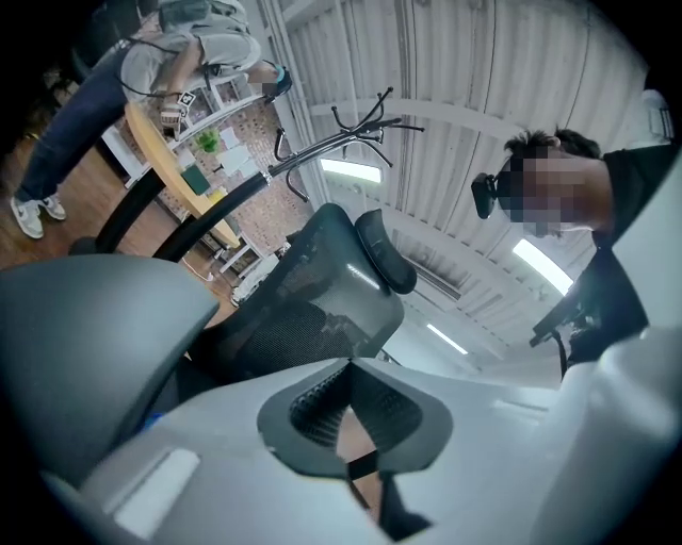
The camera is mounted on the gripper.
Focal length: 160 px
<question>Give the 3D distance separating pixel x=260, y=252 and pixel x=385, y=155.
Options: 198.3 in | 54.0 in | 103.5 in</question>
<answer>103.5 in</answer>
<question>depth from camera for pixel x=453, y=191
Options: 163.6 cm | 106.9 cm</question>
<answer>163.6 cm</answer>
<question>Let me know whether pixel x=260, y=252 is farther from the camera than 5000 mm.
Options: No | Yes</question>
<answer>No</answer>
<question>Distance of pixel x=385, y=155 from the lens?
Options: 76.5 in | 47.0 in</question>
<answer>76.5 in</answer>
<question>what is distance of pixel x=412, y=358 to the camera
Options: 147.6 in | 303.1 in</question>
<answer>147.6 in</answer>
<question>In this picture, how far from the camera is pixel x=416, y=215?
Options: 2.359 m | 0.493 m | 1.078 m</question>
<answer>2.359 m</answer>
